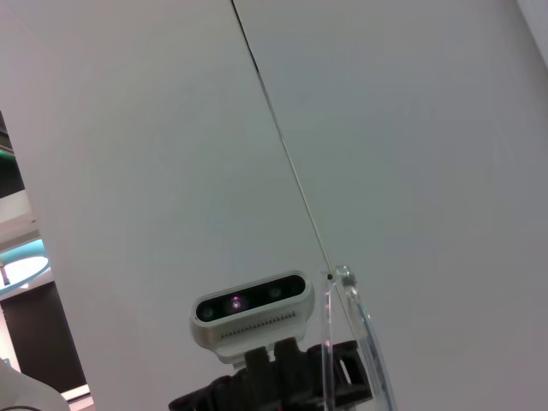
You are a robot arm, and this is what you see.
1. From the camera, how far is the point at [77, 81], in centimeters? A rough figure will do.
77 cm
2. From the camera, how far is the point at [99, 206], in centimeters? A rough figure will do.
76 cm
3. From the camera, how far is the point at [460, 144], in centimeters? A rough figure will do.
68 cm
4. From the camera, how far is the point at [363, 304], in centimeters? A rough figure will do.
69 cm
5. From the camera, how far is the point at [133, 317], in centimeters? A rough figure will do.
74 cm
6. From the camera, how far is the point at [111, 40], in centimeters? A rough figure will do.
77 cm
